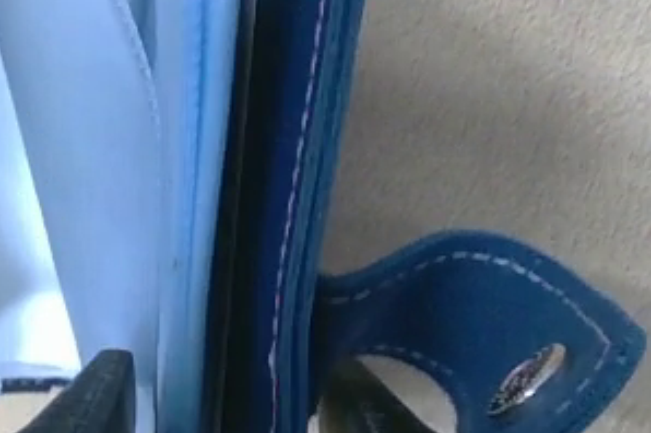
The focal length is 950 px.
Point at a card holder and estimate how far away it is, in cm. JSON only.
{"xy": [466, 305], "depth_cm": 11.4}
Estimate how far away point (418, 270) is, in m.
0.12
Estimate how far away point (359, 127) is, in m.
0.16
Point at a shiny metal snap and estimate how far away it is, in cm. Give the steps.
Position in the image: (523, 381)
Opposite edges: (489, 416), (560, 344)
Size in pixels = sqrt((560 - 489)^2 + (416 - 344)^2) = 101 px
Actual size ≈ 1.1 cm
Depth = focal length * actual size / size in pixels = 950 * 1.1 / 101 = 10.3 cm
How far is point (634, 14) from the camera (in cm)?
13.4
